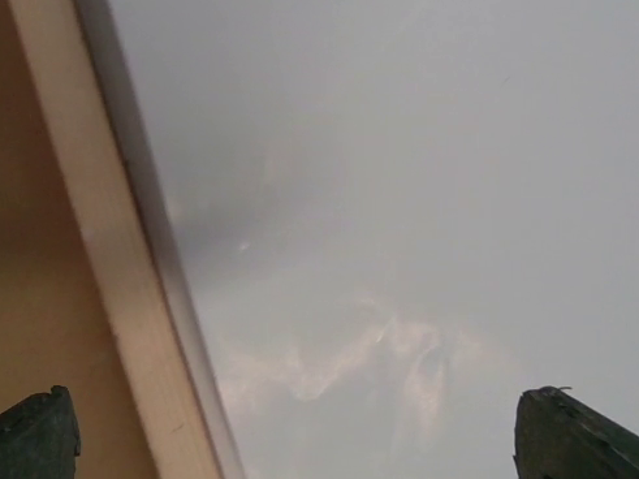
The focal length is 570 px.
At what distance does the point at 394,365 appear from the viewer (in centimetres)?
19.9

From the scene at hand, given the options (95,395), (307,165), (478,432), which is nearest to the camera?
(95,395)

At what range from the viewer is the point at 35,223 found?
162 millimetres

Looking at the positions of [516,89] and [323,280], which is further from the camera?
[516,89]

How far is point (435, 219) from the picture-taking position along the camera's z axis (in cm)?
20.4

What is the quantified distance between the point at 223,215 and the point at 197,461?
7.8 cm

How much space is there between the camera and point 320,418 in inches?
7.52

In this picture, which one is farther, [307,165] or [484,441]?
[484,441]

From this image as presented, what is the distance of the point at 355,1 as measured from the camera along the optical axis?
0.193 m

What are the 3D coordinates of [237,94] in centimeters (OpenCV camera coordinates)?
(-2.7, -4.7, 18.1)

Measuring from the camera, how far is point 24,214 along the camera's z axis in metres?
0.161

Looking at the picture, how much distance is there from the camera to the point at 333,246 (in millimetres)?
192

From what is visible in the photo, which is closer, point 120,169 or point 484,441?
point 120,169

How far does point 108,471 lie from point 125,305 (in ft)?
0.166

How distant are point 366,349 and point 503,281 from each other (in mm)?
59

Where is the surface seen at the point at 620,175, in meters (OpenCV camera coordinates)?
(0.119, -0.026, 0.229)

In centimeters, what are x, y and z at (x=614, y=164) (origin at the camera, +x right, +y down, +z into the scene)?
(11.6, -3.0, 22.9)

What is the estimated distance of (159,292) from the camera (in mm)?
174

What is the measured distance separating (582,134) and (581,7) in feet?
0.165

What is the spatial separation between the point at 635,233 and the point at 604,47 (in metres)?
0.075

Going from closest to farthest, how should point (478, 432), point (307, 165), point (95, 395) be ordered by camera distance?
point (95, 395), point (307, 165), point (478, 432)

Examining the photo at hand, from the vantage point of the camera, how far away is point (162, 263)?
6.84 inches

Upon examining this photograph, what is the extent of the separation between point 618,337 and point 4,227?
22.5cm
